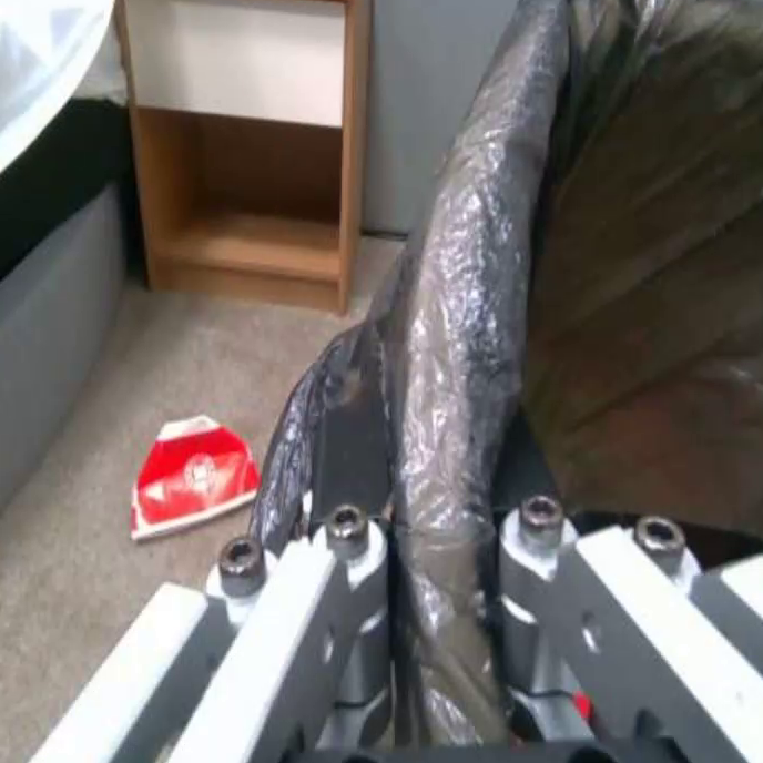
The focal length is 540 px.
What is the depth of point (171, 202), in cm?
109.4
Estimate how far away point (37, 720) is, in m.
0.502
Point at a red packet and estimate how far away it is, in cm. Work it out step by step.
Pixel: (200, 472)
Edge pixels: (134, 489), (248, 451)
Span in pixels = sqrt((248 - 134)^2 + (489 - 451)^2) = 120 px
Real span ≈ 14.5 cm
Distance = focal length * real span / span in pixels = 540 * 14.5 / 120 = 65.2 cm
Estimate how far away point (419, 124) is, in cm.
121.1
